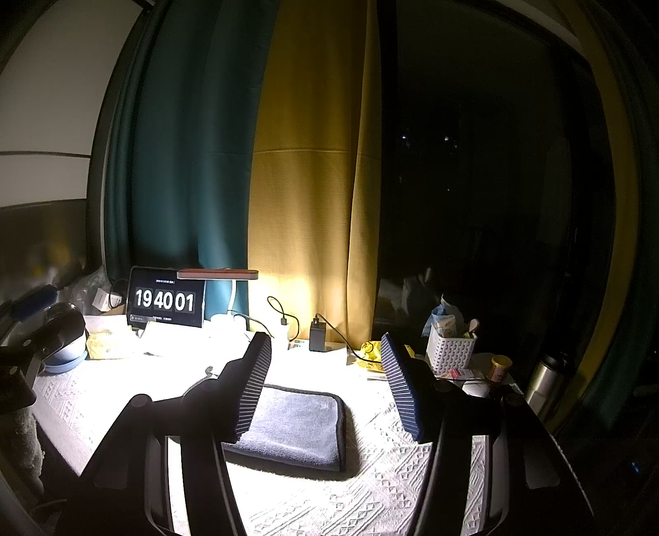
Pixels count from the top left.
1. Distance from the spot at pixel (326, 409) to the spot at pixel (120, 228) (m)?
About 0.784 meters
2. distance camera the spot at pixel (272, 314)
I need it in m.
About 0.662 meters
3. what's the gap in depth from the spot at pixel (517, 123) to the spot at pixel (120, 228)
I need it in m.
About 0.115 meters
4. The spot at pixel (475, 349) — depth (m)?
About 0.635 meters
5. Roughly how far is the spot at pixel (475, 349) from the spot at pixel (517, 123) in the actual scene (m)?
About 0.687 meters
